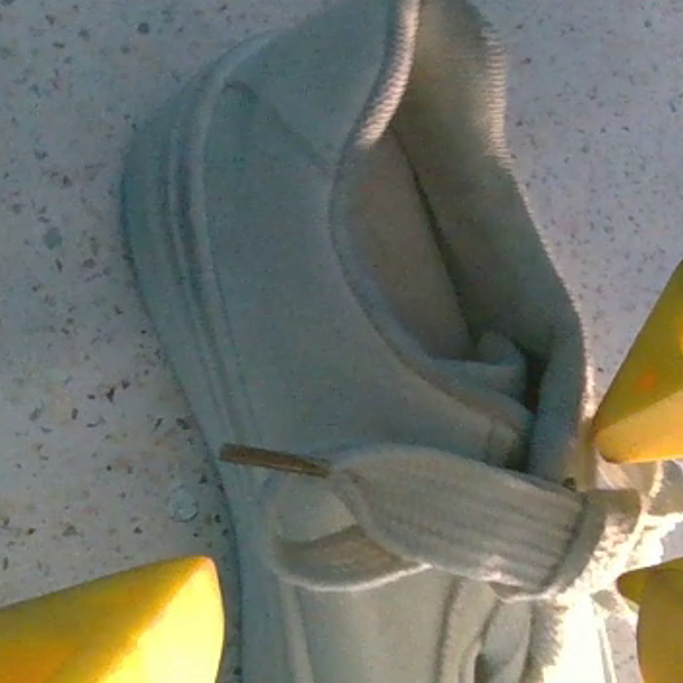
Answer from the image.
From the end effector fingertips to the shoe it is 6 cm.
